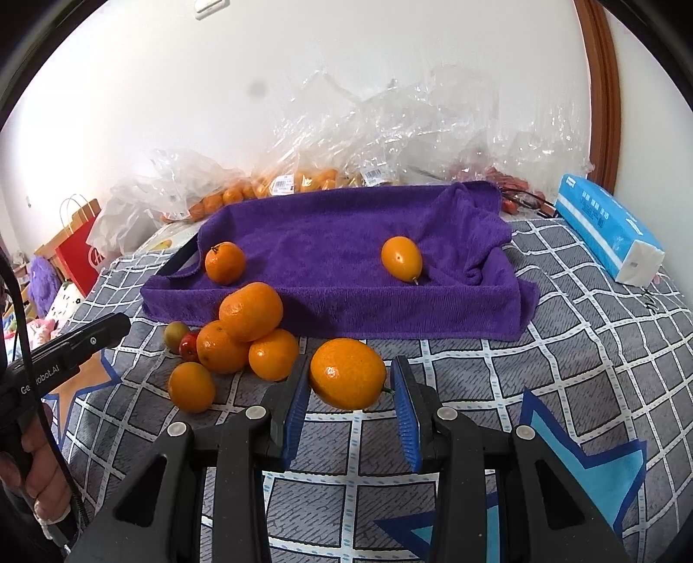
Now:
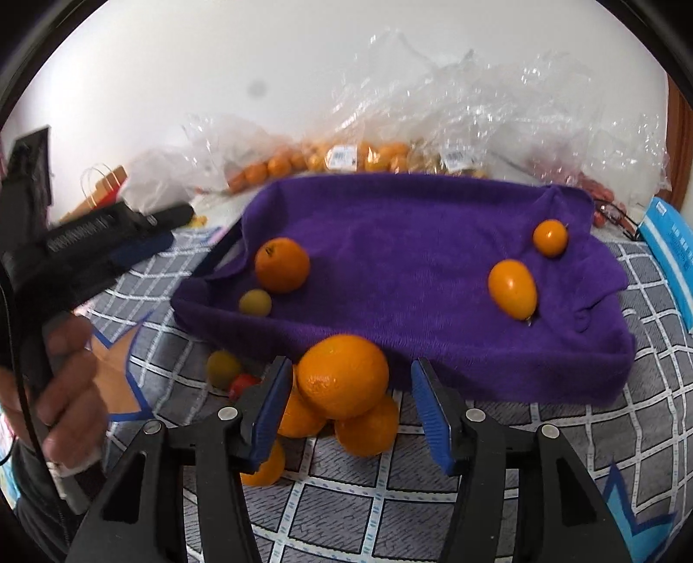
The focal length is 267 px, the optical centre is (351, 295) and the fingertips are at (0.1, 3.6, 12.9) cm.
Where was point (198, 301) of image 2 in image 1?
[161, 288]
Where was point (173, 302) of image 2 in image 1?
[143, 293]
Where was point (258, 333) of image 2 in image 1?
[201, 303]
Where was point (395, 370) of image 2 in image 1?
[295, 315]
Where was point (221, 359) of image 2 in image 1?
[173, 326]
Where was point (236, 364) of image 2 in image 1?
[183, 327]
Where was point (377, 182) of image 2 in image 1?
[305, 200]
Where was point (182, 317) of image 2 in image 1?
[148, 303]
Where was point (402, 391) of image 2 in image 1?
[306, 337]
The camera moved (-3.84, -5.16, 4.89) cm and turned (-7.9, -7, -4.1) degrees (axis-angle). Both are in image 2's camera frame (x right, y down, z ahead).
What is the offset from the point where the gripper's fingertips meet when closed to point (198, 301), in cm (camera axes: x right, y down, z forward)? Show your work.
Same point in image 1: (161, 288)
Lens distortion: noticeable, but triangulation still works here
Without the rotation = (161, 288) rotated by (7.9, 7, 4.1) degrees = (206, 241)
Shift in y = 241 - 301 = -60 px
Pixels from centre = 241 - 295 = -54 px
Depth = (focal length * move down - pixels from centre * move ahead) / shift = (267 * (-5.16) - (-54) * 4.89) / (-60) = (-1377.72 - (-264.06)) / (-60) = -1113.66 / (-60) = 18.6 cm
Right of the camera: about -12.1 cm
Down from the camera: about 0.5 cm
From the fingertips = (right, down, depth) - fingertips = (-12.1, 0.5, 18.6) - (0.1, 3.6, 12.9) = (-12.2, -3.1, 5.7) cm
Between the fingers? no
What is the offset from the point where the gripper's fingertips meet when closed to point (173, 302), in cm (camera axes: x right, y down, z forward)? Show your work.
Same point in image 1: (143, 293)
Lens distortion: too large to triangulate
Depth: about 17.4 cm
Right of the camera: about -13.8 cm
Down from the camera: about 0.5 cm
From the fingertips = (right, down, depth) - fingertips = (-13.8, 0.5, 17.4) - (0.1, 3.6, 12.9) = (-13.9, -3.1, 4.5) cm
Between the fingers? no
